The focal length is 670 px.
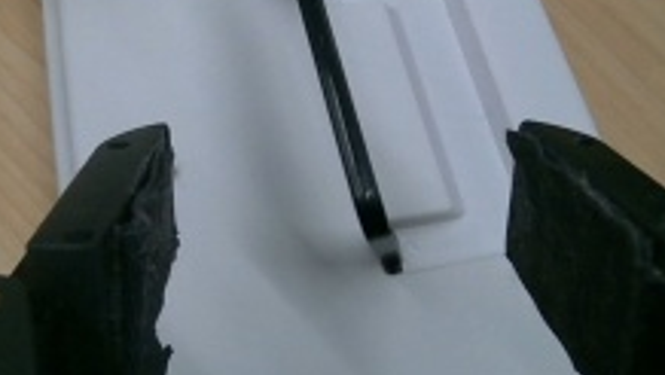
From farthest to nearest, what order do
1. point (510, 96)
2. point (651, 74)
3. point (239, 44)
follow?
point (651, 74) → point (510, 96) → point (239, 44)

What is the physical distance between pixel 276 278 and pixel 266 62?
7.1 centimetres

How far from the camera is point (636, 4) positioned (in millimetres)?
304

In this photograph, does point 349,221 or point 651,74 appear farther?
point 651,74

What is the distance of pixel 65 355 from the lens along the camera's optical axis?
7.2 centimetres

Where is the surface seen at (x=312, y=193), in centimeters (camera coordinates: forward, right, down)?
(20.1, -0.6, 0.1)

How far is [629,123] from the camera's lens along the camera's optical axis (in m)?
0.278

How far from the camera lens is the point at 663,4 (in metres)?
0.309

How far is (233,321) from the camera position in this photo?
0.181 metres

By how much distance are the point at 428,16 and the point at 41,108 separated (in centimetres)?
14.2

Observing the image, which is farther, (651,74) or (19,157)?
(651,74)

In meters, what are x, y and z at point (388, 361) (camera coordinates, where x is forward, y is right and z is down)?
(0.189, 0.015, 0.047)

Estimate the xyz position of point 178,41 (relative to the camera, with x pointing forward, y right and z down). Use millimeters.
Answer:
(208, -50, -47)

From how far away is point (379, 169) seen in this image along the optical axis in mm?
212

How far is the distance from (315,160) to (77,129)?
0.235 feet

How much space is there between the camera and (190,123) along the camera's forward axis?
19.9 centimetres

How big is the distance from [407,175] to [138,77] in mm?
90

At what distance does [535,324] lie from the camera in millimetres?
205

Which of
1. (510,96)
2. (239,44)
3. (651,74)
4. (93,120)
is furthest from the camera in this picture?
(651,74)

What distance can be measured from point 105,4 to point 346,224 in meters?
0.104

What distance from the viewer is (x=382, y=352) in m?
0.189

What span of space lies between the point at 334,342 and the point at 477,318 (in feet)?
0.145

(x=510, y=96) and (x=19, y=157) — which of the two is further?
(x=510, y=96)
